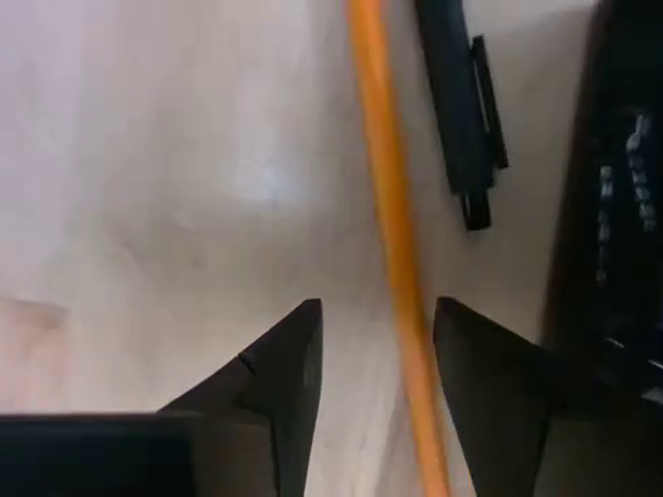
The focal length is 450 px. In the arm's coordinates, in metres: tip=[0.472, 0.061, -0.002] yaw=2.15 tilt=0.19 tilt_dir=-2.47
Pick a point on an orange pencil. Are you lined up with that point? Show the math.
Orange pencil: at (380, 193)
Going straight down, the gripper lands at: (385, 313)
Gap right in the image ≈ -0.002 m
Gap up in the image ≈ 0.031 m
Image right, in the arm's axes = (cos(yaw), sin(yaw)) = (cos(2.15), sin(2.15)) = (-0.547, 0.837)
Image up, in the arm's axes = (-sin(yaw), cos(yaw)) = (-0.837, -0.547)
Move = gap right · image right + gap up · image up = -0.002 · (-0.547, 0.837) + 0.031 · (-0.837, -0.547) = (-0.025, -0.019) m
New position = tip + move = (0.472, 0.061) + (-0.025, -0.019) = (0.447, 0.042) m
Distance to move = √((-0.025)² + (-0.019)²) = 0.031 m
Lined up (within 0.02 m)? 0.031 ≥ 0.02, so no
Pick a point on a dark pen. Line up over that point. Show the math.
Dark pen: at (460, 112)
Going straight down, the gripper lands at: (385, 313)
Gap right in the image ≈ 0.016 m
Gap up in the image ≈ 0.050 m
Image right, in the arm's axes = (cos(yaw), sin(yaw)) = (cos(2.15), sin(2.15)) = (-0.547, 0.837)
Image up, in the arm's axes = (-sin(yaw), cos(yaw)) = (-0.837, -0.547)
Move = gap right · image right + gap up · image up = 0.016 · (-0.547, 0.837) + 0.050 · (-0.837, -0.547) = (-0.051, -0.014) m
New position = tip + move = (0.472, 0.061) + (-0.051, -0.014) = (0.421, 0.047) m
Distance to move = √((-0.051)² + (-0.014)²) = 0.053 m
Lined up already (within 0.02 m)? 0.053 ≥ 0.02, so no
